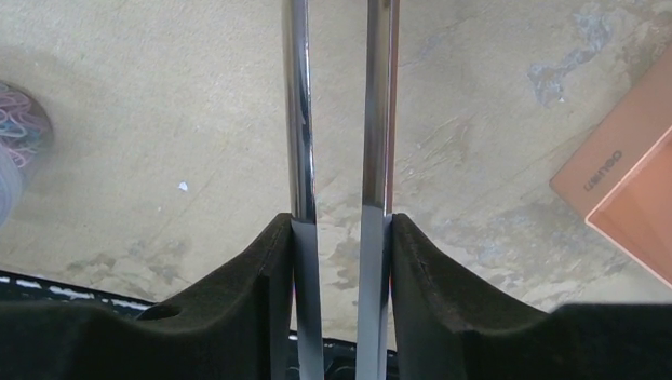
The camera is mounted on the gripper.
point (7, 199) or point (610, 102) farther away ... Point (610, 102)
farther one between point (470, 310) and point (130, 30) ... Point (130, 30)
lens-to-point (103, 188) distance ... 27.0 cm
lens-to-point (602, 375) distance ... 3.2 cm
